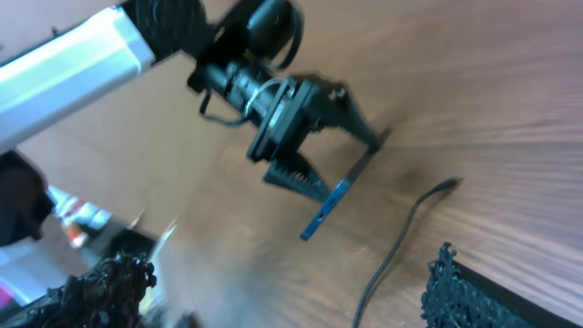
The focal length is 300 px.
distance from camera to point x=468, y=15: 18.4 inches
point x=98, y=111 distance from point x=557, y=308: 38.1 inches
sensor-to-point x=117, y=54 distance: 10.4 inches
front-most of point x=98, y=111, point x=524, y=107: point x=524, y=107
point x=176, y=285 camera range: 27.6 inches
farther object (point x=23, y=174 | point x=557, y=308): point x=23, y=174
